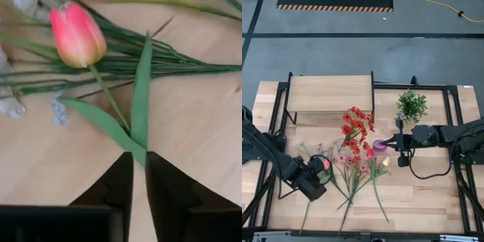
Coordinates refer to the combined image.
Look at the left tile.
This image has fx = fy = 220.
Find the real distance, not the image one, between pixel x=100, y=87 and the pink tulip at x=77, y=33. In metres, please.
Just about 0.055 metres.
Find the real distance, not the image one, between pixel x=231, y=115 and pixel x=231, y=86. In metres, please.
Just about 0.028 metres.
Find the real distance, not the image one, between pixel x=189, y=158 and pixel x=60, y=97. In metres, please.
Just about 0.135 metres.
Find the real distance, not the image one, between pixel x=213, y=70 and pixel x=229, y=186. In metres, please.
Just about 0.117 metres.
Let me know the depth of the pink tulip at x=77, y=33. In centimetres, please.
Roughly 15.3 centimetres.
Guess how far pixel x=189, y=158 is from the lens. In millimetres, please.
214 millimetres.
